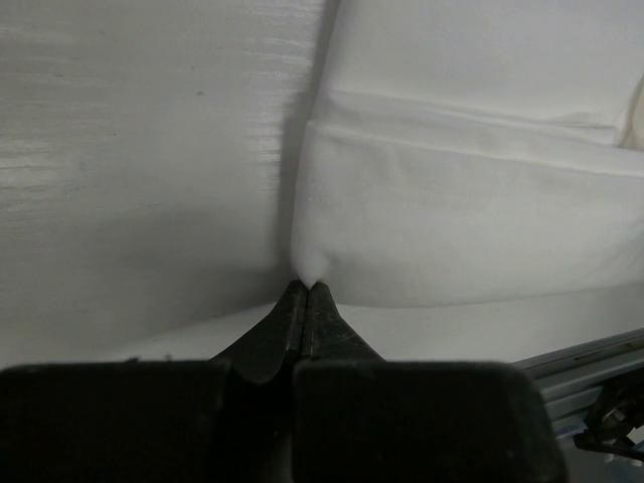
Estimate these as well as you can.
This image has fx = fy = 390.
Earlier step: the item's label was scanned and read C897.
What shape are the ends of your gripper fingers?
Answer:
They taper to narrow points.
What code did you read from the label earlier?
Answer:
It was C897.
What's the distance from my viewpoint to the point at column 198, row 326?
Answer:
Approximately 0.146 meters
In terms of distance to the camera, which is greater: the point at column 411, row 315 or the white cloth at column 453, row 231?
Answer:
The point at column 411, row 315
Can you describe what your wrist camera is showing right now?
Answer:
A folded piece of white fabric lies on a pale, slightly shiny surface, with the tips of my dark gripper at its edge. The gripper fills much of the bottom of the view, and a grey rail-like edge with some dark clutter shows at the lower right.
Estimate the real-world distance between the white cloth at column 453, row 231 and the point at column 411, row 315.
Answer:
Approximately 0.047 meters
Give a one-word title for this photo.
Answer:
Folding
